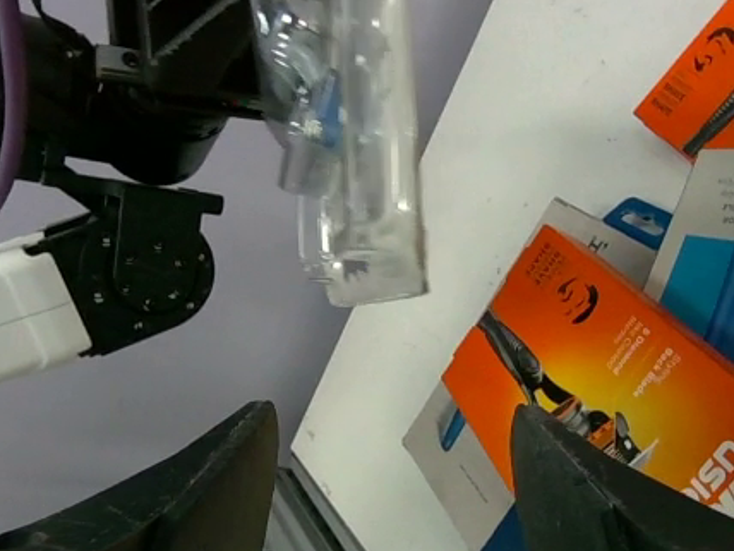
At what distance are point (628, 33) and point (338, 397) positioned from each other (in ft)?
1.233

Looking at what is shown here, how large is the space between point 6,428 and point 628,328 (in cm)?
54.9

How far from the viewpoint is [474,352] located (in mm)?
344

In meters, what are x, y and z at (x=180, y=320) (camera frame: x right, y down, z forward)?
(-0.088, 0.021, 0.323)

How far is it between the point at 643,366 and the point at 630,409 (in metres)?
0.017

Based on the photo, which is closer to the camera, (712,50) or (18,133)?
(18,133)

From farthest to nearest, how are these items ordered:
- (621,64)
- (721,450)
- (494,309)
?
1. (621,64)
2. (494,309)
3. (721,450)

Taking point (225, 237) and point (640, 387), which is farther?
point (225, 237)

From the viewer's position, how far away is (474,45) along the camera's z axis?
645 mm

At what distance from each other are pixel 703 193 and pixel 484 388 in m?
0.132

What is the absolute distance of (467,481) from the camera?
1.254 feet

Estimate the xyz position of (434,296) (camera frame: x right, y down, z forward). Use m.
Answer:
(0.055, 0.017, 0.544)

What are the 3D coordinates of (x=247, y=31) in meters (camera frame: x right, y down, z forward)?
(-0.035, -0.071, 0.205)

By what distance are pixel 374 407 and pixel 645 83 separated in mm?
315

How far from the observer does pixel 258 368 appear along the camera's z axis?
26.73 inches

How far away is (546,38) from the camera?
54.9 cm

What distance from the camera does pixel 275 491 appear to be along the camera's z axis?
650 mm

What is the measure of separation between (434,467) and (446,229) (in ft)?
0.732

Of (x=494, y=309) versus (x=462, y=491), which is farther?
(x=462, y=491)

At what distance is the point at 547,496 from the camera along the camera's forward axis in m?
0.106

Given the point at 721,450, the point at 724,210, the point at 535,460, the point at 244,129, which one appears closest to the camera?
the point at 535,460

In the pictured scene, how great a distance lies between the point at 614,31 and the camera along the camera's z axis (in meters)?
0.479

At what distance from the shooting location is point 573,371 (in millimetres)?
282
